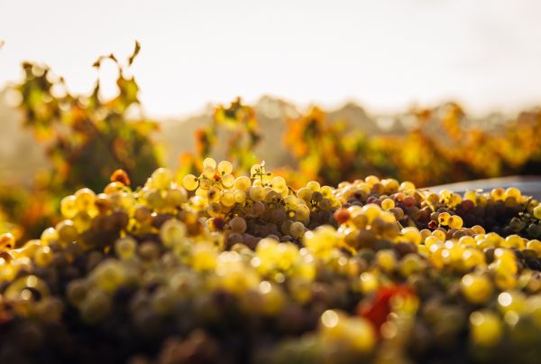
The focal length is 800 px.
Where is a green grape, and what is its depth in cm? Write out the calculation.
Location: (485, 328)
Edges: (477, 311), (493, 346)
Span in pixels = √((493 − 477)² + (346 − 311)²) = 38 px
Physical span ≈ 1.5 cm
Depth = focal length × physical span ÷ span in pixels = 800 × 1.5 ÷ 38 = 31.6 cm
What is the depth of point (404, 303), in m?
0.32
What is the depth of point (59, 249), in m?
0.36
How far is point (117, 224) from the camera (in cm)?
35.8
